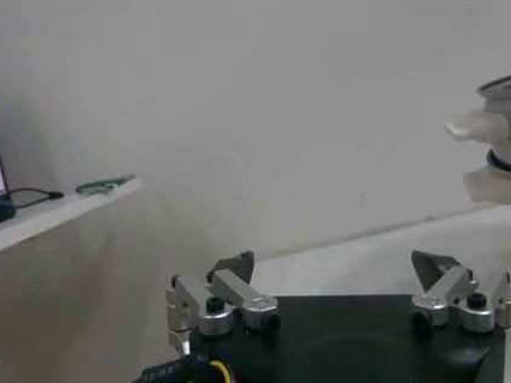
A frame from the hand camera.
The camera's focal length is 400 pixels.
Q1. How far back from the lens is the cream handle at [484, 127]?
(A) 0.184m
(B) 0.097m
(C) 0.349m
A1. (C)

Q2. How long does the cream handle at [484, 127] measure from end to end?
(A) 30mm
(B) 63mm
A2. (B)

